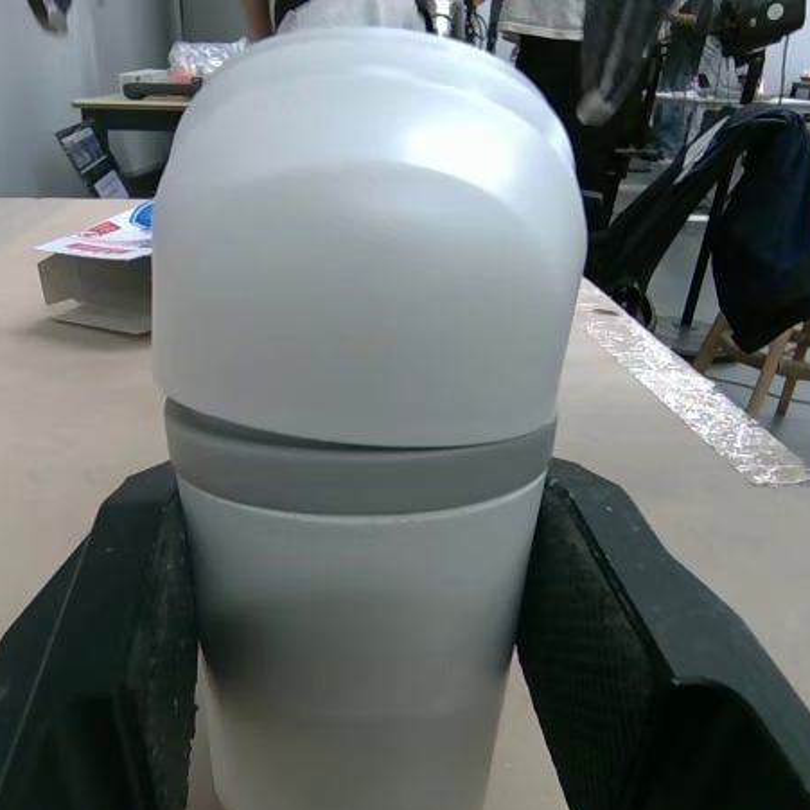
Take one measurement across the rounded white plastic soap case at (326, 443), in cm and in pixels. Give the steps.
Real size ≈ 4.0 cm
Opposite edges: (167, 443), (554, 443)
Apparent size = 554 − 167 = 387 px
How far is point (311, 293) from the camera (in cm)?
6.2
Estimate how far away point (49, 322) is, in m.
0.32
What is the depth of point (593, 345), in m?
0.32
